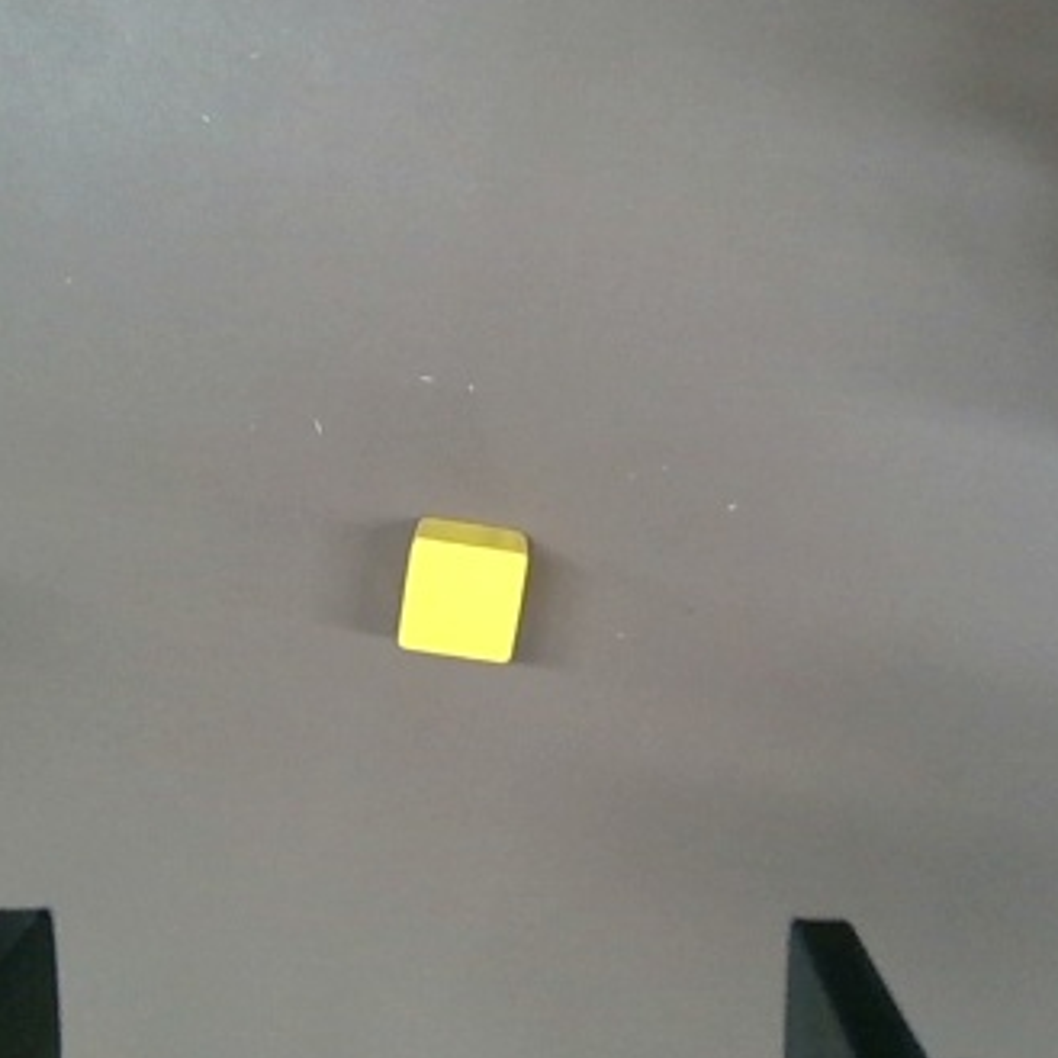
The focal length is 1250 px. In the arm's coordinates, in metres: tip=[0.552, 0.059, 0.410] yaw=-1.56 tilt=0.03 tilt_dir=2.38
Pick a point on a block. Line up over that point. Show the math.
Block: pixel (464, 590)
Where the gripper would land: (503, 502)
Offset right in the picture ≈ -0.016 m
Offset up in the picture ≈ -0.030 m
Picture right, in the arm's axes = (cos(yaw), sin(yaw)) = (cos(-1.56), sin(-1.56)) = (0.011, -1.000)
Picture up, in the arm's axes = (-sin(yaw), cos(yaw)) = (1.000, 0.011)
Move = offset right × picture right + offset up × picture up = -0.016 × (0.011, -1.000) + (-0.030) × (1.000, 0.011) = (-0.030, 0.016) m
New position = tip + move = (0.552, 0.059) + (-0.030, 0.016) = (0.522, 0.075) m
Length of the move = √((-0.030)² + 0.016²) = 0.034 m
Already lined up (within 0.02 m)? 0.034 ≥ 0.02, so no
